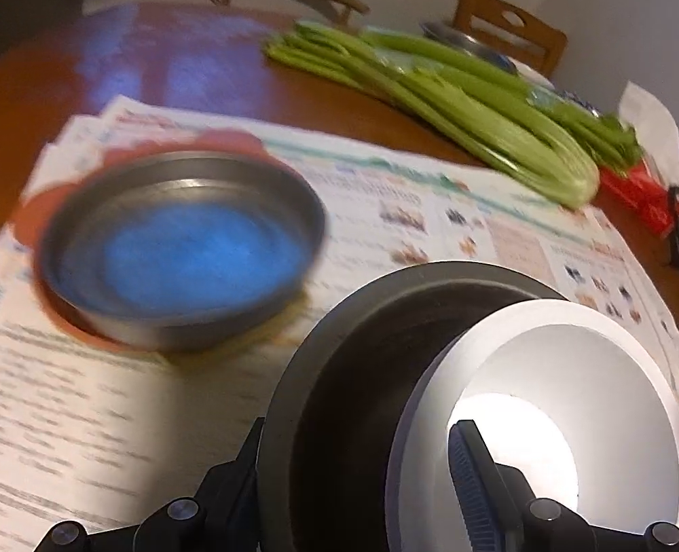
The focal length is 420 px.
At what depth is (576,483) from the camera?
4.93 inches

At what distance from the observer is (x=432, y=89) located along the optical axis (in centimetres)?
39.3

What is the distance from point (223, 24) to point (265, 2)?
792 millimetres

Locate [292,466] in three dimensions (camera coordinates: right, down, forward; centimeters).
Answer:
(-1.2, 4.6, 9.5)

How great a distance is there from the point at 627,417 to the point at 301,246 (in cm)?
15.9

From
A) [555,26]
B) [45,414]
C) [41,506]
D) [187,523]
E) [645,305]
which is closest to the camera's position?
[187,523]

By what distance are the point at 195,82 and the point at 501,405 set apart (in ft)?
1.26

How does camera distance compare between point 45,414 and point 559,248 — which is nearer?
point 45,414

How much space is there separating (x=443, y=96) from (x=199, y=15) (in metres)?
0.40

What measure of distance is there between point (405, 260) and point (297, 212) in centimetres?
8.5

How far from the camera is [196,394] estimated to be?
0.17 m

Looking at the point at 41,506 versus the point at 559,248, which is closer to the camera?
the point at 41,506

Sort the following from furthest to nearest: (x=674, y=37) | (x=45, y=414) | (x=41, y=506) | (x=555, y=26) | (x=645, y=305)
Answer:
(x=555, y=26) > (x=674, y=37) > (x=645, y=305) > (x=45, y=414) > (x=41, y=506)

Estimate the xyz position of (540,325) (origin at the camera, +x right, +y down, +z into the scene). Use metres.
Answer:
(0.058, 0.013, 0.110)

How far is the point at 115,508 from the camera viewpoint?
12.9cm

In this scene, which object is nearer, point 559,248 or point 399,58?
point 559,248

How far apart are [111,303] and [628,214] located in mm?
610

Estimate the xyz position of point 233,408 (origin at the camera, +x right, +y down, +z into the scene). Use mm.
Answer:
(-47, 57, 173)

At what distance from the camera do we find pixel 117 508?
0.13 metres

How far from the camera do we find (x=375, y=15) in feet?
3.98

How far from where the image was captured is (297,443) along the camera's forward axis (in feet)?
0.33

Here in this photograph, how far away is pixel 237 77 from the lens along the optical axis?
39.2 centimetres

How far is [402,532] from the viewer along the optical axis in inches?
2.95
